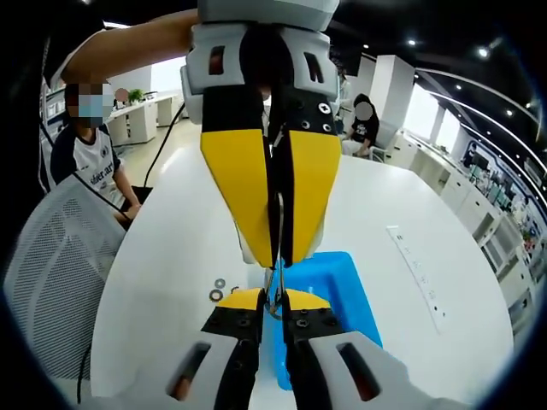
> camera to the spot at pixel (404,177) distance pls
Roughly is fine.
about 71 cm
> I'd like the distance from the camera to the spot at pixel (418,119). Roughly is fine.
about 310 cm
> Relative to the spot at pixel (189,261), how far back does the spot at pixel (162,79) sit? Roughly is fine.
about 262 cm
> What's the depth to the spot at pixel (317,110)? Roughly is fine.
about 6 cm
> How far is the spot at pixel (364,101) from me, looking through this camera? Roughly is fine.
about 157 cm
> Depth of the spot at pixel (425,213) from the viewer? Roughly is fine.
about 48 cm
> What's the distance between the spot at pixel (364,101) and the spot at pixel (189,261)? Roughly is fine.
about 216 cm
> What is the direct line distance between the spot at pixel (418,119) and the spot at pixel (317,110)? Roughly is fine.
about 526 cm
